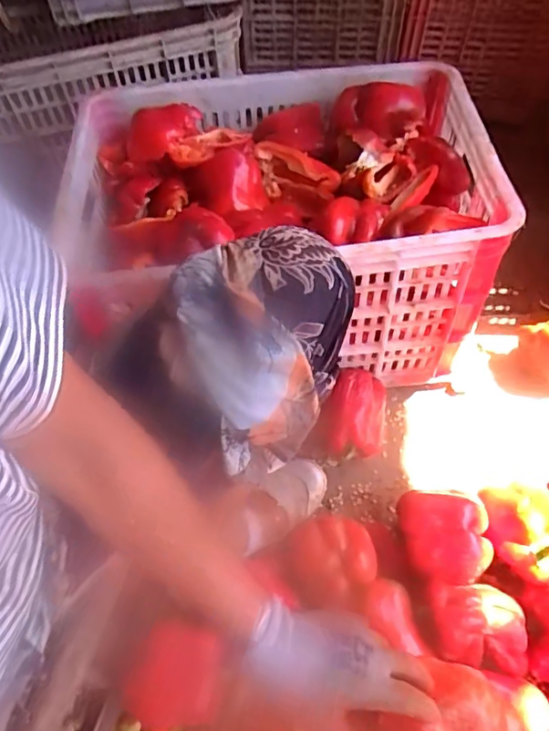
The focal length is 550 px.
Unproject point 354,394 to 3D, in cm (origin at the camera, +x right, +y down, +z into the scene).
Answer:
(10.7, 3.9, 73.3)

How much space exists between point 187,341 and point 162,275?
0.148 metres

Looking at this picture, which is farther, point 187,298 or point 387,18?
point 387,18

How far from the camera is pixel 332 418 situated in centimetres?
71.1

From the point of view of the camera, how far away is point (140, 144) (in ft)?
2.377

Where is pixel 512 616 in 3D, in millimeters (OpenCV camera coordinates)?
(246, 259, 564)

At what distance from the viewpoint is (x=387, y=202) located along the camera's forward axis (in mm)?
678

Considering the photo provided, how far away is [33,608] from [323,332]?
0.296 metres

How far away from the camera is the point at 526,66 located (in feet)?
3.494

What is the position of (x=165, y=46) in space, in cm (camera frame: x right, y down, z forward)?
(-17.0, -49.7, 85.2)

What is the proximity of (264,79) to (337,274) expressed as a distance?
49.2 centimetres

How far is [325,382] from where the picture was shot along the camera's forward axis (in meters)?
0.496

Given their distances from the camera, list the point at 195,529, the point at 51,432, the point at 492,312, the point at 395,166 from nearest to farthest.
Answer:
the point at 51,432 → the point at 195,529 → the point at 395,166 → the point at 492,312

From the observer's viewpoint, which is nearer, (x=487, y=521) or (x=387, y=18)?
(x=487, y=521)

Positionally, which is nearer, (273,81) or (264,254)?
(264,254)

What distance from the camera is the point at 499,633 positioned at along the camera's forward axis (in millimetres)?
566

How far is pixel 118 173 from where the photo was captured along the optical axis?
2.501ft

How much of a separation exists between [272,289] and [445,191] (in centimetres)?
38.5

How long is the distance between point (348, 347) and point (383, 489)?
0.199m

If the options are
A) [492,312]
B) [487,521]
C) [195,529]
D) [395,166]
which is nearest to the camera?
[195,529]

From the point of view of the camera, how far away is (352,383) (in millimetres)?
742

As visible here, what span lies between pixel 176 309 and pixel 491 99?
3.398 ft

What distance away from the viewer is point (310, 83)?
77.4 centimetres
